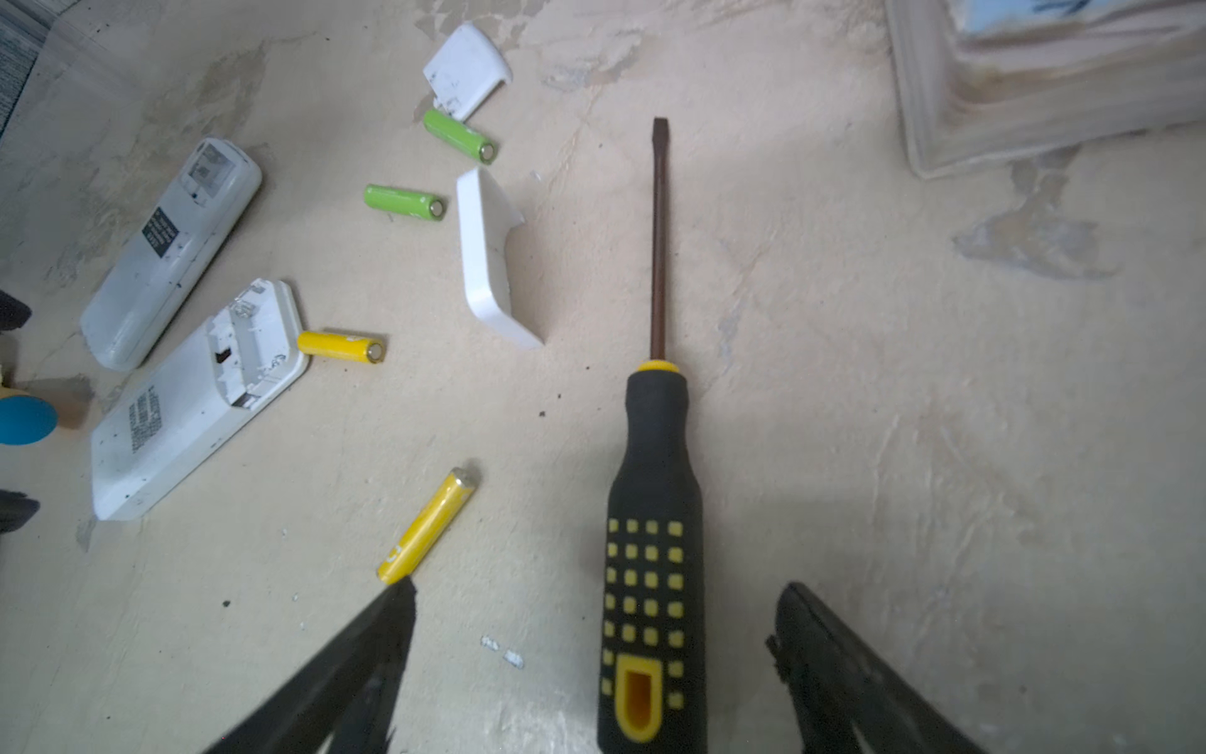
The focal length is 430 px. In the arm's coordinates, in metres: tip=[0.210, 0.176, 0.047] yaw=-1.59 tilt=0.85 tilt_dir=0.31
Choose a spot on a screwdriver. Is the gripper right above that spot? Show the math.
Screwdriver: at (651, 677)
Going straight down, the gripper lands at: (608, 605)
Gap right in the picture ≈ 0.010 m
Gap up in the picture ≈ -0.014 m
Picture right, in the arm's axes = (cos(yaw), sin(yaw)) = (cos(-1.59), sin(-1.59)) = (-0.019, -1.000)
Picture up, in the arm's axes = (-sin(yaw), cos(yaw)) = (1.000, -0.019)
Move = gap right × picture right + gap up × picture up = 0.010 × (-0.019, -1.000) + (-0.014) × (1.000, -0.019) = (-0.014, -0.010) m
Goal = tip + move = (0.210, 0.176) + (-0.014, -0.010) = (0.196, 0.166) m
Length of the move = √((-0.014)² + (-0.010)²) = 0.017 m
Lined up (within 0.02 m)? 0.017 < 0.02, so yes
